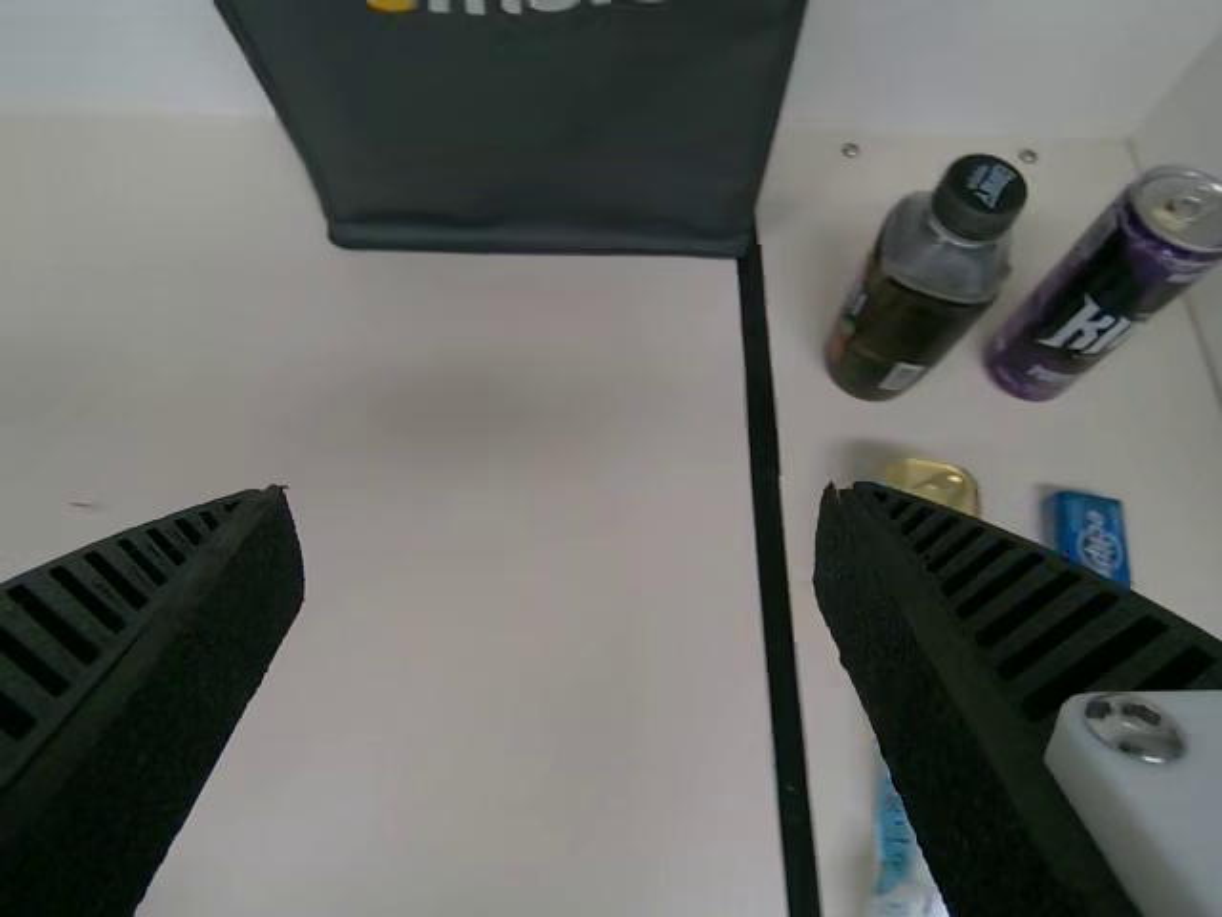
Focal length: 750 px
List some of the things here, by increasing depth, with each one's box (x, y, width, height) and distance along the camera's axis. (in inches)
- purple drink can: [985, 166, 237, 235], 14.1 in
- plastic bottle: [827, 155, 200, 246], 14.9 in
- gold tin can: [878, 457, 103, 59], 16.9 in
- small blue box: [1048, 491, 82, 95], 17.0 in
- black fabric bin: [218, 0, 588, 256], 17.5 in

